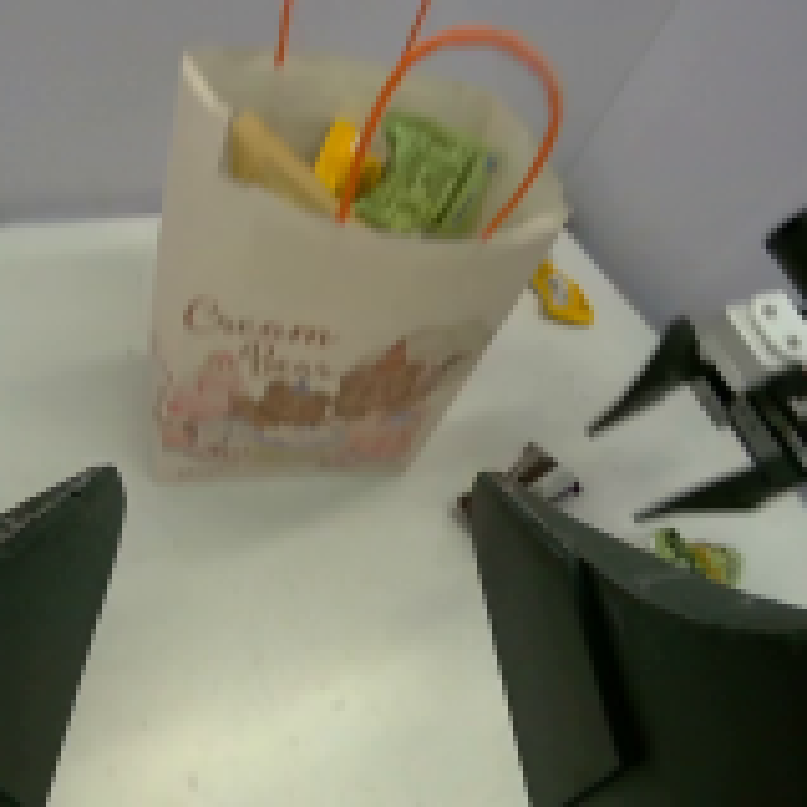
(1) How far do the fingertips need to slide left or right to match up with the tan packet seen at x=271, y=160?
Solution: left by 0.9 inches
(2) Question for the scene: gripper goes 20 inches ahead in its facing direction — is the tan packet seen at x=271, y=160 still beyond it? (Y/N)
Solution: N
